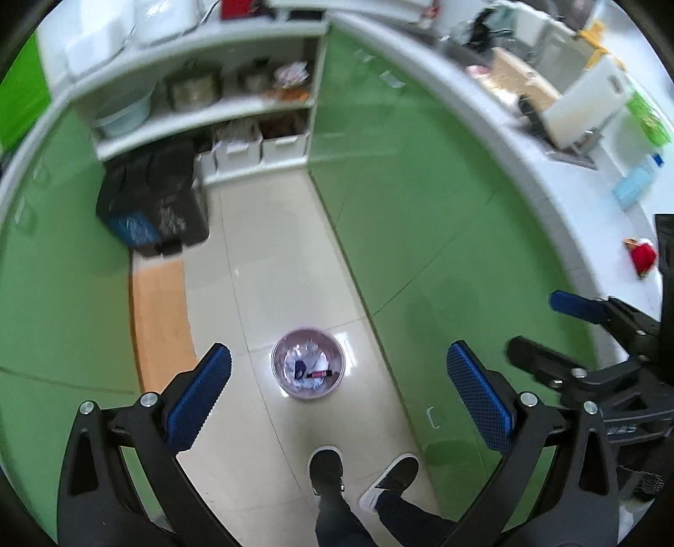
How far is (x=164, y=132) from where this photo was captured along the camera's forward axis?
2.412 feet

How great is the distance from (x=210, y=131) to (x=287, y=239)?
2.157 ft

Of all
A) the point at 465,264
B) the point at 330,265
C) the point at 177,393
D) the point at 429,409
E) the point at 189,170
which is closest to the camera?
the point at 177,393

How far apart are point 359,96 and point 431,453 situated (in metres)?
1.145

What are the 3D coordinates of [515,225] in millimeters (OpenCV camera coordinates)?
(247, -65, 290)

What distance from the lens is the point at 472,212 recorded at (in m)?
0.367

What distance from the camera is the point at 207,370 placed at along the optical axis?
0.084 m

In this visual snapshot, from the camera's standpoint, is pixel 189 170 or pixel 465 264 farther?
pixel 189 170

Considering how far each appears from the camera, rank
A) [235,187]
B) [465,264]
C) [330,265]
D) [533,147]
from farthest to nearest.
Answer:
[235,187] > [330,265] > [465,264] > [533,147]

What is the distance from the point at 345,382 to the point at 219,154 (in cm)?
107.3

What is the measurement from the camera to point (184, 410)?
0.065 m

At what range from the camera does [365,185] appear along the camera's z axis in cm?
71.4

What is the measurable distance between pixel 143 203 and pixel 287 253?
0.614 m

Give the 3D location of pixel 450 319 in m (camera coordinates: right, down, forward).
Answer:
(0.239, 0.098, 0.500)

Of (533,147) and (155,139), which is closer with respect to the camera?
(533,147)

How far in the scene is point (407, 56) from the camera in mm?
342

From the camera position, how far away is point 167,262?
953 mm

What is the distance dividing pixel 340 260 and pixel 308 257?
131mm

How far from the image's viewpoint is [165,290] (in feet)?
2.960

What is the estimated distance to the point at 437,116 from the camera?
35.7cm

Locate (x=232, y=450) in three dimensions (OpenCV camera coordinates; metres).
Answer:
(-0.368, 0.633, 0.704)

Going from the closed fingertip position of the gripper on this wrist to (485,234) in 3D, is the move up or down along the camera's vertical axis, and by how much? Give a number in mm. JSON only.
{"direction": "up", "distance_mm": 94}

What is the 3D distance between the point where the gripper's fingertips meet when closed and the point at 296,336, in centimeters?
68.5

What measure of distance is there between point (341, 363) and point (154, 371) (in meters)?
0.724

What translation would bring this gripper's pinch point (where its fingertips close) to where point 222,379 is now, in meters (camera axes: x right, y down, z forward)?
(-0.048, 0.011, -0.035)

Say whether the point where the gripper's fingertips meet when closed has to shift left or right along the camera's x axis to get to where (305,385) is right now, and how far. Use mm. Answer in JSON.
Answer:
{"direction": "left", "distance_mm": 105}

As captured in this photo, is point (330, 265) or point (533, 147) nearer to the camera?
point (533, 147)
